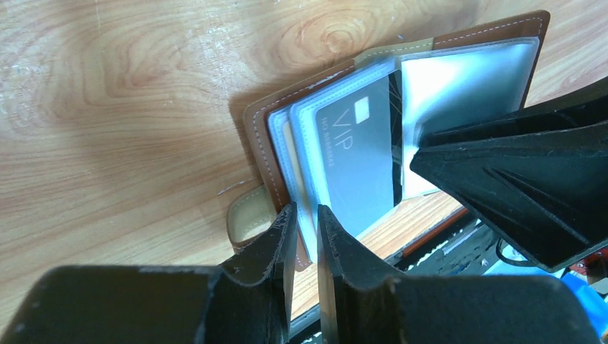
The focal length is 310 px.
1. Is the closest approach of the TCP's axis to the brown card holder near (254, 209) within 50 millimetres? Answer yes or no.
Yes
